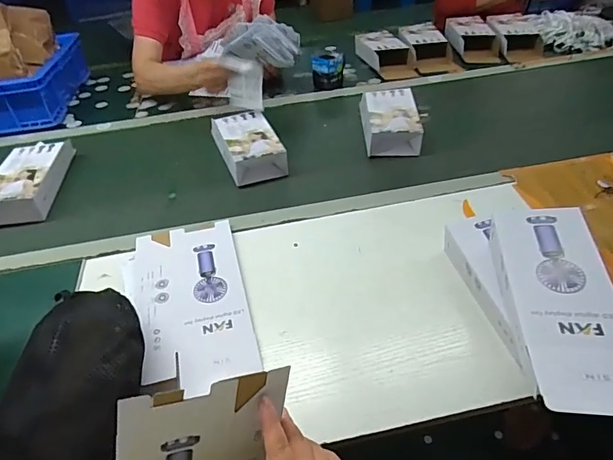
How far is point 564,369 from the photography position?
387 mm

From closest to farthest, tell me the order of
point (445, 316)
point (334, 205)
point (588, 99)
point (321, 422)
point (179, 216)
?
point (321, 422), point (445, 316), point (334, 205), point (179, 216), point (588, 99)

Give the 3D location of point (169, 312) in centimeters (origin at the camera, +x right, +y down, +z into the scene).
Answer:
(-17.9, 10.8, 58.2)

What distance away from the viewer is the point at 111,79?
4.040 feet

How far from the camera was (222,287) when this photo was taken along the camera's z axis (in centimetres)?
61.1

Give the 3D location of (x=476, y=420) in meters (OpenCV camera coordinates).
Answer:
(0.436, 0.488, 1.136)

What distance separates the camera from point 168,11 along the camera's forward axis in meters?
1.08

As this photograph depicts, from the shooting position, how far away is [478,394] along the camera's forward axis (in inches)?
19.02

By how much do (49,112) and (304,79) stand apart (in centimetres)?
59.4

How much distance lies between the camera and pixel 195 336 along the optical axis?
0.56m

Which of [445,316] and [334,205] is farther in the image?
[334,205]

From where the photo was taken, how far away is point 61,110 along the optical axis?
1.04 meters

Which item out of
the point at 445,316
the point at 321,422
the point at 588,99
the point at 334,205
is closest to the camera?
the point at 321,422

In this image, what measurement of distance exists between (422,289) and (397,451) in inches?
27.48

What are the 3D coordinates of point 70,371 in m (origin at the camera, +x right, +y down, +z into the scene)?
(-0.253, 0.152, 0.476)

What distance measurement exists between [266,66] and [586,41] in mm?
784

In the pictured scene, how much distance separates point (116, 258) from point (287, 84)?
658 millimetres

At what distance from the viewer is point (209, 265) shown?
0.64m

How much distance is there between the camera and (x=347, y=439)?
0.46 metres

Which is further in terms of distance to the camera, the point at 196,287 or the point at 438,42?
the point at 438,42

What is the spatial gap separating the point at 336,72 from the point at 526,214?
63.4cm

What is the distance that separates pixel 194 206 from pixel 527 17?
3.325 ft

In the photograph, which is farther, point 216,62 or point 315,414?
point 216,62
